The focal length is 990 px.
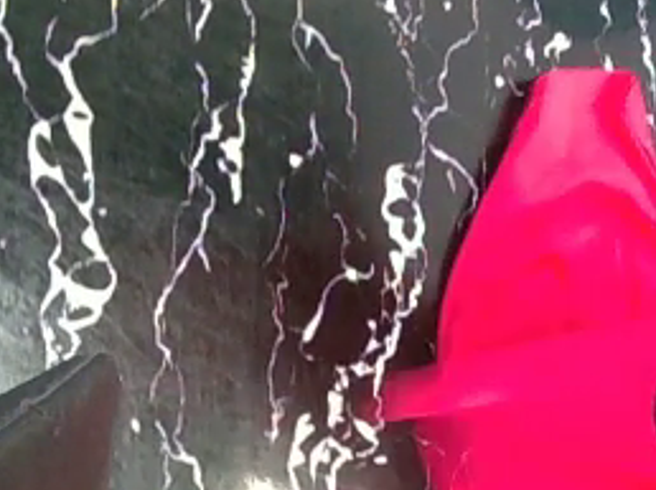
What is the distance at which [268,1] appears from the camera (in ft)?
1.447

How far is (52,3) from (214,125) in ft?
0.262

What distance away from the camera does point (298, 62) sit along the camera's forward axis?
447mm

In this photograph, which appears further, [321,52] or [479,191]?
[479,191]

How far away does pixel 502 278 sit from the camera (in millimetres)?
483

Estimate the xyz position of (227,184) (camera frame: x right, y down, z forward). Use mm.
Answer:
(-42, -26, 423)

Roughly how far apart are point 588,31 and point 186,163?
10.60 inches

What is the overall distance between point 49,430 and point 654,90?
1.766 feet

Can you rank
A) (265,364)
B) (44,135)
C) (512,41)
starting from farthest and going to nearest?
(512,41), (265,364), (44,135)

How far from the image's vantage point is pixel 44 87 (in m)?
0.382

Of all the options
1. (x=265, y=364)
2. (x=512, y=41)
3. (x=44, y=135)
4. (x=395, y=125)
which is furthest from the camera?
(x=512, y=41)

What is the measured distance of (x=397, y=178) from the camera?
0.475 meters

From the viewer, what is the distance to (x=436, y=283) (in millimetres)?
484

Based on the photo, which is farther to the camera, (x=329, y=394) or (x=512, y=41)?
(x=512, y=41)

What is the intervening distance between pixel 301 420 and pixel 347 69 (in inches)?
6.36

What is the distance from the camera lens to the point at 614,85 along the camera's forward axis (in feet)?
1.749

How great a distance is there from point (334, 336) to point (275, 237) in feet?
0.174

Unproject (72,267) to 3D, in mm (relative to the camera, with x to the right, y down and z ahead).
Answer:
(-96, 9, 383)

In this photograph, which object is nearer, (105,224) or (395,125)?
(105,224)

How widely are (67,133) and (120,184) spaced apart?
2.8cm

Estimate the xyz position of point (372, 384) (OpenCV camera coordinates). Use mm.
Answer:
(21, 64, 457)

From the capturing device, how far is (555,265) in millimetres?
490

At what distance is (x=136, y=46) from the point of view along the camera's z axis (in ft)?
1.327
